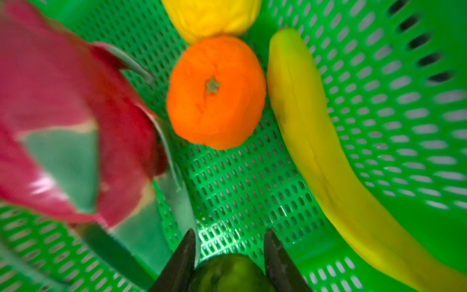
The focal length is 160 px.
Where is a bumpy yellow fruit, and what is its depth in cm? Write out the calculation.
Pixel: (212, 17)
Edges: (172, 22), (254, 22)
Size in pixels = 254 - 172 = 82 px
True size ≈ 5.6 cm
Depth = focal length × true size / size in pixels = 160 × 5.6 / 82 = 10.9 cm
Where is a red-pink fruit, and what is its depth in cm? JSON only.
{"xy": [63, 126], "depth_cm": 7.4}
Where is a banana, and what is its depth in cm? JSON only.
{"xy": [316, 141], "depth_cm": 11.2}
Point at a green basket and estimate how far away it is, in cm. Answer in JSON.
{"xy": [240, 181], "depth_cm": 15.2}
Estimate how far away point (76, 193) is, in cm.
7.6
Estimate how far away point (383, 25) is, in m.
0.075
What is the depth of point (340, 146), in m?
0.116
